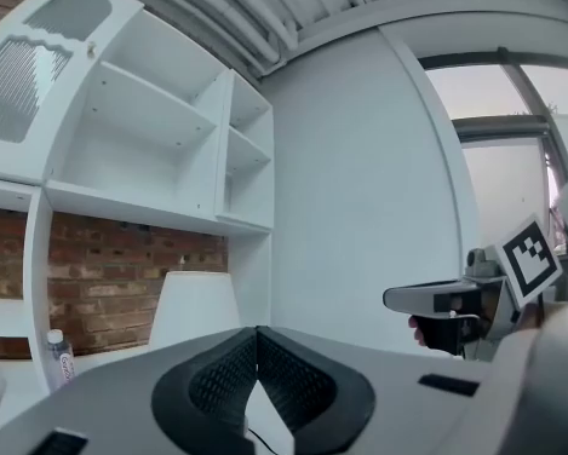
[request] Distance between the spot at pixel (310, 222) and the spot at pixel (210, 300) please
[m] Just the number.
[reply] 0.762
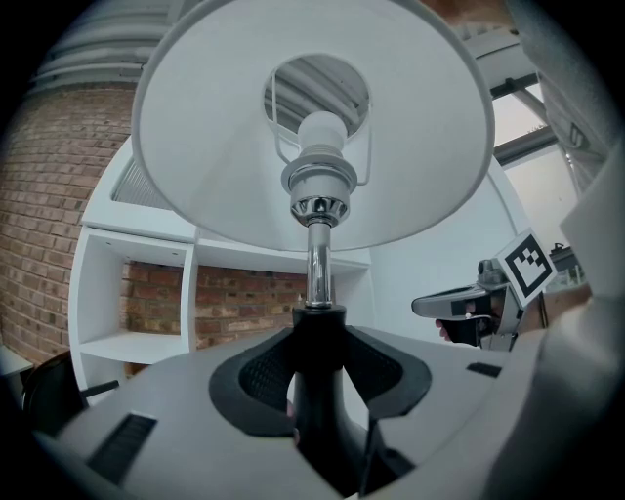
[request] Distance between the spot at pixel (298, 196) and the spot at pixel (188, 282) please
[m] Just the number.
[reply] 0.307
